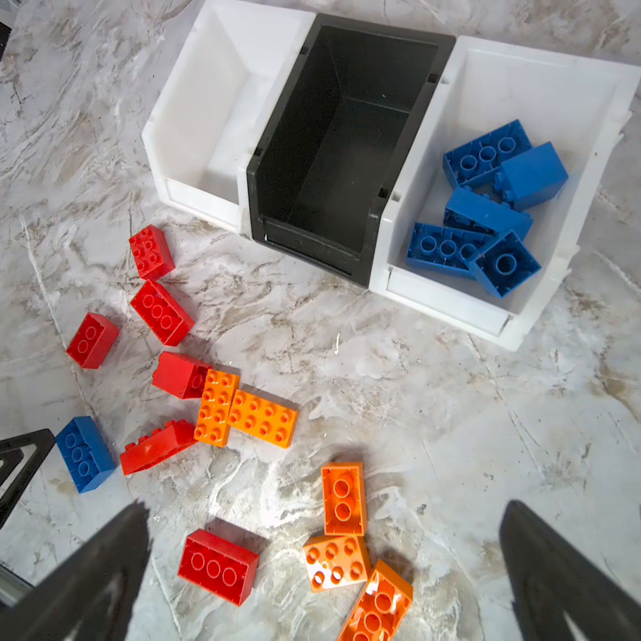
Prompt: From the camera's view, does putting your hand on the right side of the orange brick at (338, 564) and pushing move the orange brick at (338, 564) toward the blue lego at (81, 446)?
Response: Yes

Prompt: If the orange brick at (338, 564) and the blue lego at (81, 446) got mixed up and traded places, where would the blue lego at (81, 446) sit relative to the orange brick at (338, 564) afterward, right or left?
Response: Right

